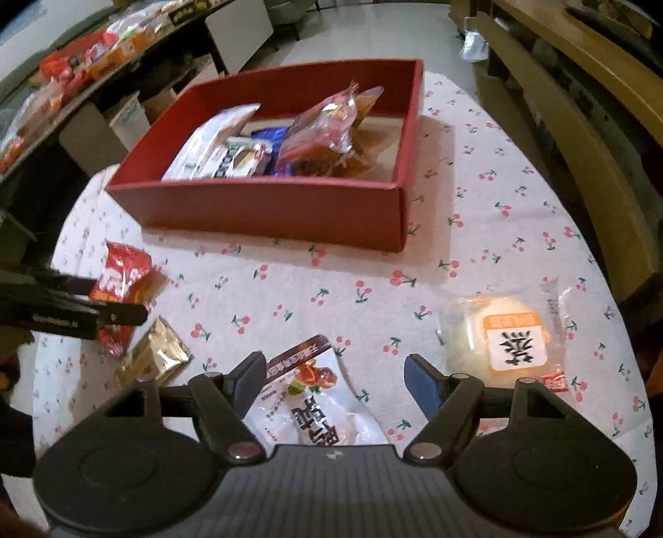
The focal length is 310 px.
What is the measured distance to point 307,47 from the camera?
114.7 cm

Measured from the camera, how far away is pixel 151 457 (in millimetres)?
47

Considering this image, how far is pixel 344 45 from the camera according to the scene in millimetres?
1085

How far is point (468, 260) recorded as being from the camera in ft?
0.678

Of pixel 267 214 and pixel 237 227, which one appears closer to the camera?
pixel 267 214

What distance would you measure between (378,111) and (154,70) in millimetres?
821

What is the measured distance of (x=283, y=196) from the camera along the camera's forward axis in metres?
0.190

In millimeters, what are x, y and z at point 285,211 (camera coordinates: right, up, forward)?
(-33, 53, 207)

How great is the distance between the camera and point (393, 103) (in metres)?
0.279

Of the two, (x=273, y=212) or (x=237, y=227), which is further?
(x=237, y=227)

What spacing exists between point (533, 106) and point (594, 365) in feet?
1.861

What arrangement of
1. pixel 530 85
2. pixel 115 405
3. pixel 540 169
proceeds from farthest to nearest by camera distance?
pixel 540 169 → pixel 530 85 → pixel 115 405

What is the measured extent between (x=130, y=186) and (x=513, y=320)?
1.005ft

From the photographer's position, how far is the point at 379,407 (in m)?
0.176

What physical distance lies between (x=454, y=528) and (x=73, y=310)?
211 mm

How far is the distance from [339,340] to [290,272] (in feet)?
0.213

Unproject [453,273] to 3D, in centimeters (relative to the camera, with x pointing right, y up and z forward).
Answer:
(8.3, 1.0, 20.4)

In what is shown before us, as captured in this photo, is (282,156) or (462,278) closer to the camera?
(462,278)

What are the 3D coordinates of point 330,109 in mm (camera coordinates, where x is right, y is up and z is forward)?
(-3, 132, 201)

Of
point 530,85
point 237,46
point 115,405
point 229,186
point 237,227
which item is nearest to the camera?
point 115,405

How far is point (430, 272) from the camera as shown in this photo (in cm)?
20.8

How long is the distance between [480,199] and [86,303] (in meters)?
0.311

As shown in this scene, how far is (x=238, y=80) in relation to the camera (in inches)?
11.34
